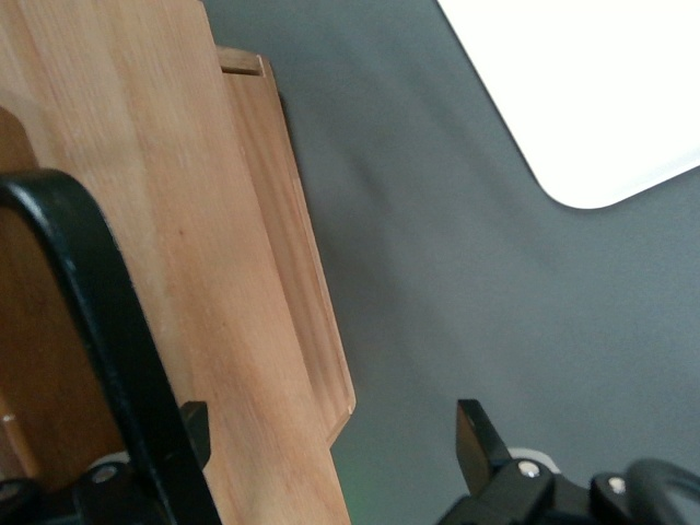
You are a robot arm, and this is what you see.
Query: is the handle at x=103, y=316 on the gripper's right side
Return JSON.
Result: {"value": false}
